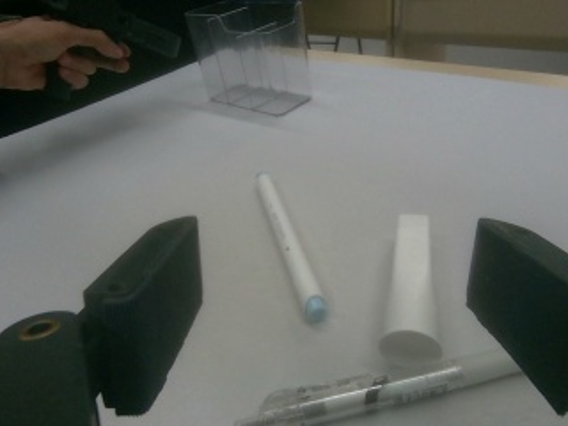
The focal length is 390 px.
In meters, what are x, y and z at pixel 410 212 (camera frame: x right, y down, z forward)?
(0.087, -0.001, 0.261)

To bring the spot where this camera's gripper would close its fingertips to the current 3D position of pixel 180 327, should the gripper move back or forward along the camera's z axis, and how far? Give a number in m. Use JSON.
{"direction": "back", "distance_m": 0.029}

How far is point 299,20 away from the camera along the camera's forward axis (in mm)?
406

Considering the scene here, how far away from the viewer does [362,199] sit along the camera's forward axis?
0.917 feet

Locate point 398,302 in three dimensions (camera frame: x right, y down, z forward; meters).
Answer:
(0.053, 0.041, 0.176)

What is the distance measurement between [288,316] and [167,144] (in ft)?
0.861

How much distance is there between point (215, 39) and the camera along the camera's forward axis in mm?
423

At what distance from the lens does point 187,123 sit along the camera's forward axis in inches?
17.36

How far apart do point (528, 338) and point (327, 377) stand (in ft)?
0.380

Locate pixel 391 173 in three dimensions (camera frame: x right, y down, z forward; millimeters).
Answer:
(85, -32, 302)

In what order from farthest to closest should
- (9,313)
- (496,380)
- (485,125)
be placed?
(485,125) > (9,313) > (496,380)

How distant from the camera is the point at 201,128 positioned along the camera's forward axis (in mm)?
424

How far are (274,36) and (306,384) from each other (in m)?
0.340

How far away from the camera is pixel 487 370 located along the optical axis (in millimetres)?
163

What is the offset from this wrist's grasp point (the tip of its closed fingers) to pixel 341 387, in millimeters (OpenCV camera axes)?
(12, 70, 56)

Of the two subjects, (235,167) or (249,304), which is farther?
(235,167)

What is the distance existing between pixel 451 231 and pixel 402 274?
71 millimetres

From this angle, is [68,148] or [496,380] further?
[68,148]

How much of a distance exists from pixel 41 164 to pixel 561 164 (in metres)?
0.476

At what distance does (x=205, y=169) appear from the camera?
1.153ft

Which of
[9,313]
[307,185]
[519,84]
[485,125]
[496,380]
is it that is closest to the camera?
[496,380]

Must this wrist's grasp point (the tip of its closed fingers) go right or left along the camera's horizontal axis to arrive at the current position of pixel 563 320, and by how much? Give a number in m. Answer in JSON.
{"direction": "right", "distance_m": 0.037}

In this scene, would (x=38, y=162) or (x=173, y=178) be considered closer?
(x=173, y=178)

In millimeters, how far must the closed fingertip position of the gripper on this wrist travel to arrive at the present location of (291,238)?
131

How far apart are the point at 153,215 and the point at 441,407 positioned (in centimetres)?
23.6

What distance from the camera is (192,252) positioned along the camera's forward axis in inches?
3.55

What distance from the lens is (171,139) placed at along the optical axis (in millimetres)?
412
